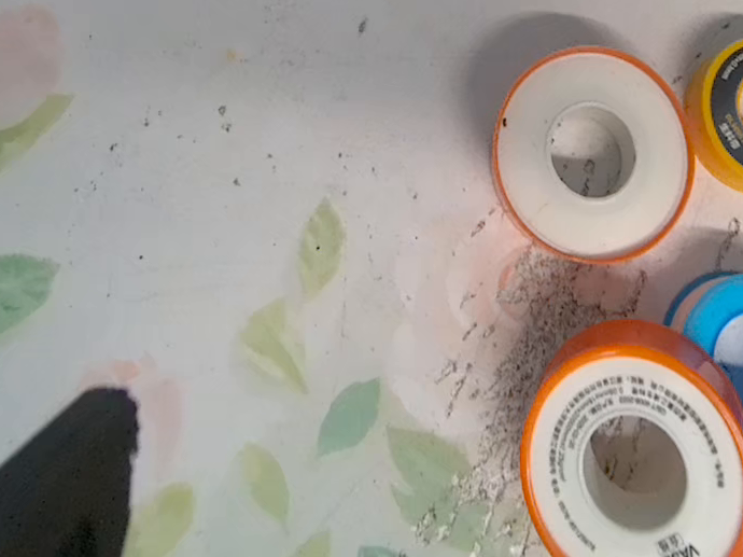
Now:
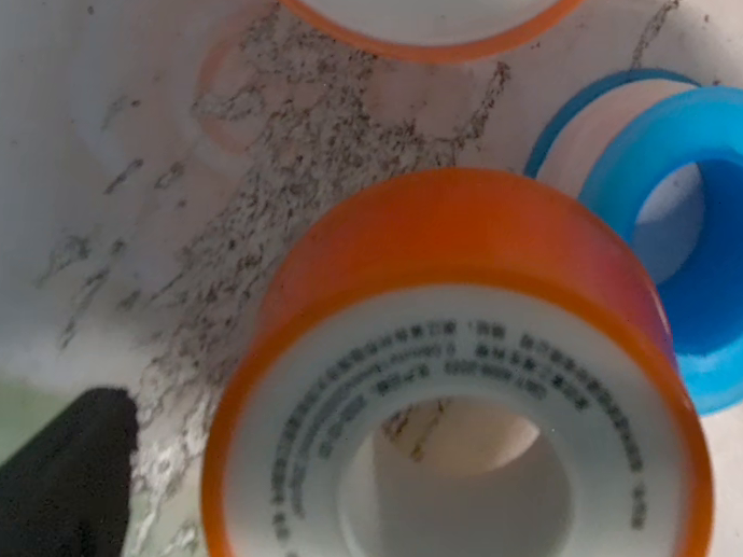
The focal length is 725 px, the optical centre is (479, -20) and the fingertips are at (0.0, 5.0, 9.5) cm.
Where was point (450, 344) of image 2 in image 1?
[620, 388]
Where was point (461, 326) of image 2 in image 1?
[624, 379]
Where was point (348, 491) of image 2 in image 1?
[583, 468]
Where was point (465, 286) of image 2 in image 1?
[622, 358]
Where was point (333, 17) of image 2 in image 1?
[556, 247]
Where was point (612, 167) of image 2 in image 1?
[698, 317]
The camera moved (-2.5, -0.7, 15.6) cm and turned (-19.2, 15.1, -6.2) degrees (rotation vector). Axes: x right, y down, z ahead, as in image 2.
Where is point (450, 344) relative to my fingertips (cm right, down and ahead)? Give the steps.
Match in image 1: (620, 388)
Lens distortion: small, but non-square pixels can throw off triangulation
Estimated depth ≈ 9.5 cm
Right of the camera ≈ -0.4 cm
Down from the camera ≈ 4.4 cm
From the fingertips = (right, down, depth) - fingertips = (-0.4, 4.4, 9.5) - (0.0, 5.0, 9.5) = (-0.4, -0.6, 0.0) cm
Between the fingers? yes
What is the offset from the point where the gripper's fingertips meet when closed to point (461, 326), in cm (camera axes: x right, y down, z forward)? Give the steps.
Match in image 1: (624, 379)
Lens distortion: small, but non-square pixels can throw off triangulation
Estimated depth ≈ 9.5 cm
Right of the camera ≈ -0.2 cm
Down from the camera ≈ 4.2 cm
From the fingertips = (right, down, depth) - fingertips = (-0.2, 4.2, 9.5) - (0.0, 5.0, 9.5) = (-0.2, -0.8, 0.0) cm
Between the fingers? yes
